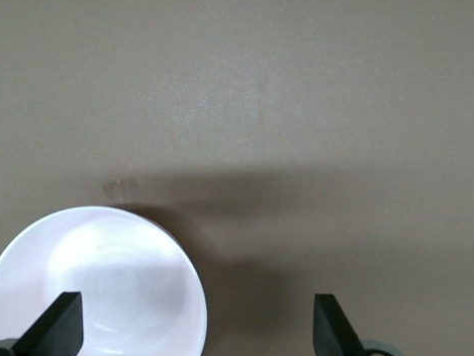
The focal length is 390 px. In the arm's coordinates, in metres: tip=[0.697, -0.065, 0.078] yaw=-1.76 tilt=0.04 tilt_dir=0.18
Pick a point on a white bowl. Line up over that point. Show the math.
White bowl: pixel (136, 280)
Going straight down, the gripper lands at: (210, 244)
Error right in the image ≈ -0.047 m
Error up in the image ≈ -0.022 m
Image right, in the arm's axes = (cos(yaw), sin(yaw)) = (cos(-1.76), sin(-1.76)) = (-0.188, -0.982)
Image up, in the arm's axes = (-sin(yaw), cos(yaw)) = (0.982, -0.188)
Move = error right * image right + error up * image up = -0.047 * (-0.188, -0.982) + (-0.022) * (0.982, -0.188) = (-0.013, 0.050) m
New position = tip + move = (0.697, -0.065) + (-0.013, 0.050) = (0.684, -0.015) m
Length of the move = sqrt((-0.013)^2 + 0.050^2) = 0.052 m
Lined up before the move (within 0.02 m)? 0.052 >= 0.02, so no
